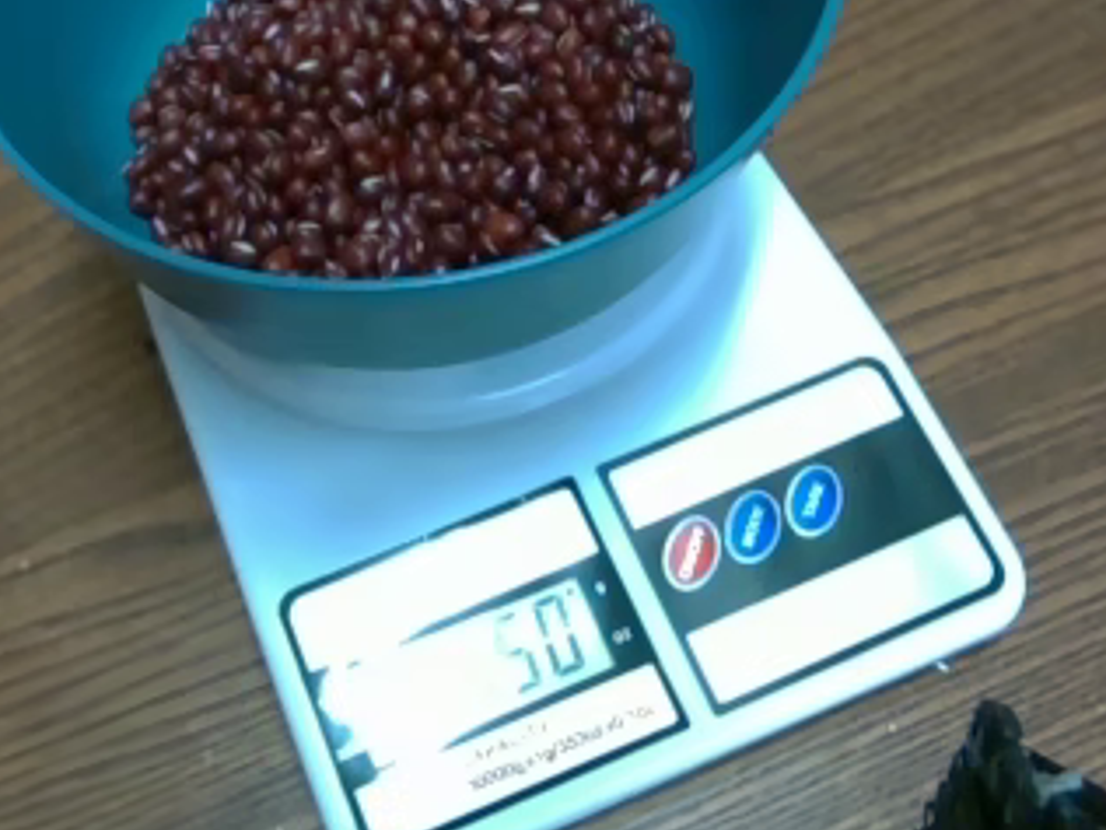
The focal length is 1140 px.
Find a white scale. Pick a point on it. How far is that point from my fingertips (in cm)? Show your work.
Where the fingertips would meet: at (403, 794), depth ≈ 9.5 cm
White scale: at (607, 544), depth ≈ 23.7 cm
Forward = object depth − fingertip depth = 23.7 − 9.5 = 14.2 cm
Right of the fingertips ≈ 4.1 cm
Down from the fingertips ≈ -0.2 cm
Distance = √(forward² + right² + down²) = √(14.2² + 4.1² + (-0.2)²) = 14.8 cm
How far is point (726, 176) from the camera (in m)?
0.182
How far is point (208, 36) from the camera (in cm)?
27.1
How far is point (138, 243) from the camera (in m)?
0.180
